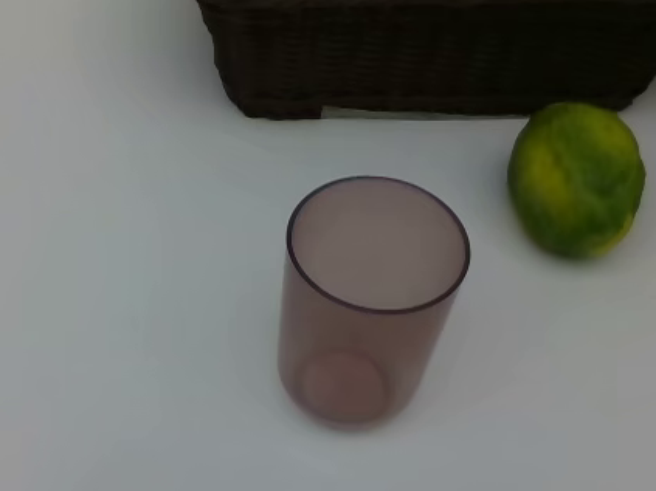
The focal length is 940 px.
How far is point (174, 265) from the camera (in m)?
0.463
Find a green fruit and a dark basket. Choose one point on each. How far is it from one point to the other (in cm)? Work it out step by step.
Green fruit: pixel (576, 181), depth ≈ 43.0 cm
Dark basket: pixel (438, 51), depth ≈ 48.1 cm
Difference in the image plane ≈ 8.9 cm
Depth difference = 48.1 - 43.0 = 5.1 cm
Distance = √(difference in the image plane² + depth difference²) = √(8.9² + 5.1²) = 10.3 cm
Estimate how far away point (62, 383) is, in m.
0.419
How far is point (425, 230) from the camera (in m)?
0.359
